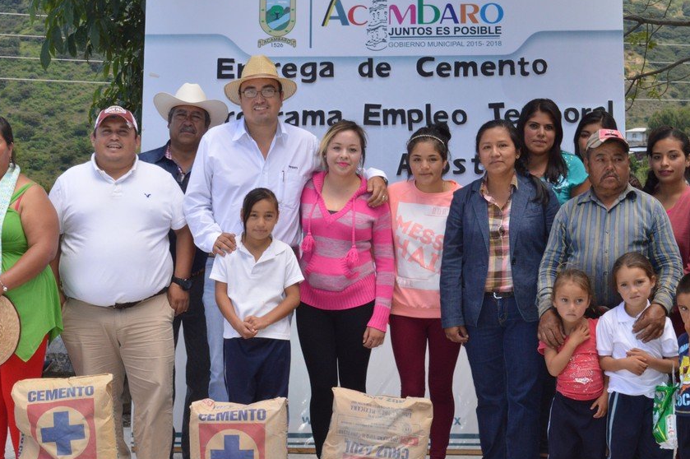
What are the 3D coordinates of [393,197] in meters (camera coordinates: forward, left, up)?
(4.62, -0.24, 0.16)

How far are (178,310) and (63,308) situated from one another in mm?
555

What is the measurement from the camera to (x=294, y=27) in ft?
18.7

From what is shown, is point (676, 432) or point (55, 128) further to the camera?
point (55, 128)

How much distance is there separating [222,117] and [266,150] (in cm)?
83

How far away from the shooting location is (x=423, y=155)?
14.7ft

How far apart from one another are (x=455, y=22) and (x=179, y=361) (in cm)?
264

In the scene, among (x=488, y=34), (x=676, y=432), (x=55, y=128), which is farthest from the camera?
(x=55, y=128)

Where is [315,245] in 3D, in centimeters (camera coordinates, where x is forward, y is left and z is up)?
(444, 14, -8)

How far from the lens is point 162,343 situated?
14.6 ft

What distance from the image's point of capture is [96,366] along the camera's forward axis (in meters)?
4.43

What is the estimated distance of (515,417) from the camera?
432cm

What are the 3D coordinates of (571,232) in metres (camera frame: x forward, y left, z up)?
(4.17, -1.02, -0.01)

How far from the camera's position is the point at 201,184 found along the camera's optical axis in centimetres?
456

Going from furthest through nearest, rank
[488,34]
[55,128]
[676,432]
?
[55,128] → [488,34] → [676,432]

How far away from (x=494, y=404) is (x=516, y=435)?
7.7 inches

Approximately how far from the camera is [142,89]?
6.21 m

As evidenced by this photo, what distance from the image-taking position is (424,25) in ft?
18.7

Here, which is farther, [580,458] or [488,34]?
[488,34]

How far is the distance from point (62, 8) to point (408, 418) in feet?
13.1

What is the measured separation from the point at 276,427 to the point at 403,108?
2397 mm

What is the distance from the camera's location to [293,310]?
432 cm
